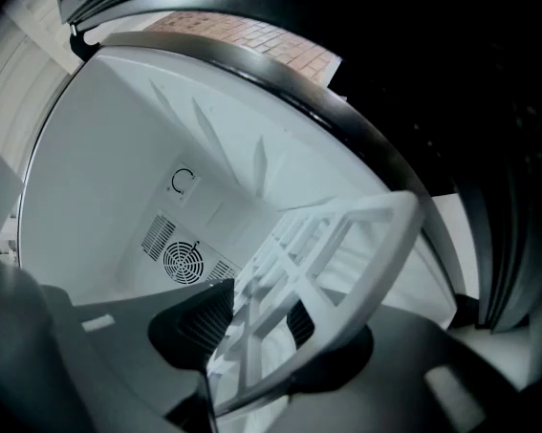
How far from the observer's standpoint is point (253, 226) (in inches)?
9.81

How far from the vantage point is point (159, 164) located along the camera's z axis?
8.18 inches

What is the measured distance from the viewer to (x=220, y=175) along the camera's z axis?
23.6 cm

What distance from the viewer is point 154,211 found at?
228mm

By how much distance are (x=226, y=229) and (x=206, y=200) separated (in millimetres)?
63

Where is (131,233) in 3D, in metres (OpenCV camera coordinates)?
(-0.281, 0.037, 0.219)

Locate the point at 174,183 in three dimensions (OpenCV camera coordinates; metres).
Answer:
(-0.177, -0.061, 0.230)

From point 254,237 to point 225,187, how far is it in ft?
0.333

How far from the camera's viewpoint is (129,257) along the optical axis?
222 mm

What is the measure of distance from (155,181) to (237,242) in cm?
19.3

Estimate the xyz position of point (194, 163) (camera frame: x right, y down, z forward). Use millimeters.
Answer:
(-138, -95, 232)

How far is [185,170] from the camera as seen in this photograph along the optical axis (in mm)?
232

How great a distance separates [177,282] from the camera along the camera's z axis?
0.234 metres

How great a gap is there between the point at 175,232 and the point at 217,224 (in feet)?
0.275

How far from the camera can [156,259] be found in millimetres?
230

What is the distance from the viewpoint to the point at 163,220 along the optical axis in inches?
9.09

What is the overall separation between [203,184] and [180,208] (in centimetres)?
6.2
